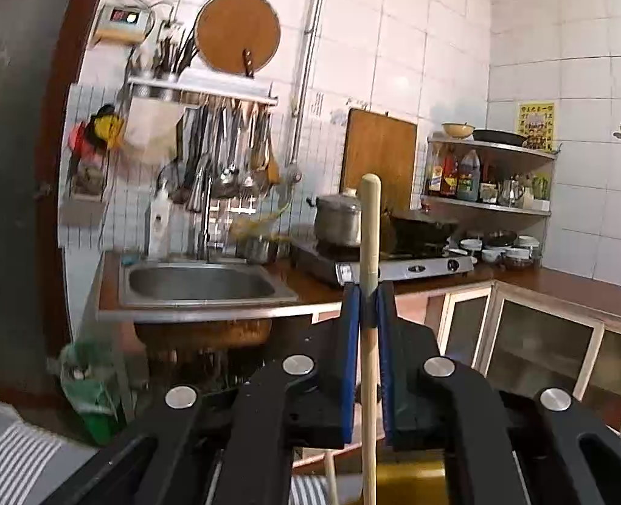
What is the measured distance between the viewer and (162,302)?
937mm

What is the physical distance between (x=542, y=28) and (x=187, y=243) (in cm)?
231.8

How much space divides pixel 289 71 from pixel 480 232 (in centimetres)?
150.1

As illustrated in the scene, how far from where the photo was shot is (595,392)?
1127 millimetres

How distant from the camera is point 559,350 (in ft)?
4.20

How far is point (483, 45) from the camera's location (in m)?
2.00

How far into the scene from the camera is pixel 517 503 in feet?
0.14

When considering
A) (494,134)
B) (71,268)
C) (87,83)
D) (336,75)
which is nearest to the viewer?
(87,83)

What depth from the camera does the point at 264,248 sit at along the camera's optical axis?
1483 millimetres

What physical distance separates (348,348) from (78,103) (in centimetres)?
145.9

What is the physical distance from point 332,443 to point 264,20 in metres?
1.62

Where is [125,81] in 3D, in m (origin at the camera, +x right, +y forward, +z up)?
(-0.713, 1.173, 0.594)

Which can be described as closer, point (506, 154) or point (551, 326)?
point (551, 326)

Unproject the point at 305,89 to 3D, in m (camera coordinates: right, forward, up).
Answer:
(-0.037, 1.508, 0.695)

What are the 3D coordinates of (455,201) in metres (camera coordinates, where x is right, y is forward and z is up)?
(0.757, 1.857, 0.262)

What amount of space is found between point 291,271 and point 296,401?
1.33m

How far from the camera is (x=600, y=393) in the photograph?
1111mm

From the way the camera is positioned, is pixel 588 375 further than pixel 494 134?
No

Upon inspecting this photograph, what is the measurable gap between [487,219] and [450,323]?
95.1cm

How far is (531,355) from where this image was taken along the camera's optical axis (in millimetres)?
1408

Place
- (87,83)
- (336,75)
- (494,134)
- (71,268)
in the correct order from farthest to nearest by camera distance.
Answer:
1. (494,134)
2. (336,75)
3. (71,268)
4. (87,83)

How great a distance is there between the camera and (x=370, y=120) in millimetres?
1711

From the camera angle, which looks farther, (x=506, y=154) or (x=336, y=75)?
(x=506, y=154)
